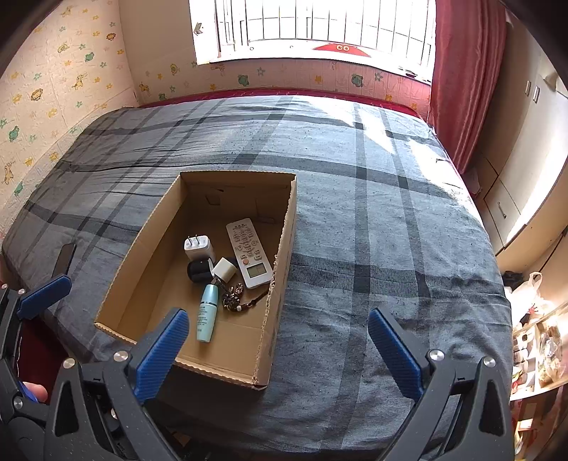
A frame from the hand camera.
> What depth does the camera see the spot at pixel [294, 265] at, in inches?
Looks like 14.3 inches.
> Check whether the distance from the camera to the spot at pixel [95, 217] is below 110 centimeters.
Yes.
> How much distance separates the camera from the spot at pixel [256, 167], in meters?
It's roughly 0.527 meters from the lens.
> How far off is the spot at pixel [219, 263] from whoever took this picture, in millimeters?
The spot at pixel [219, 263] sits about 332 millimeters away.
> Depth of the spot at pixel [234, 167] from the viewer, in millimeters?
The depth is 534 millimeters.
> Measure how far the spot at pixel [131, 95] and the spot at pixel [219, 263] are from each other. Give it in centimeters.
~181.4 centimeters
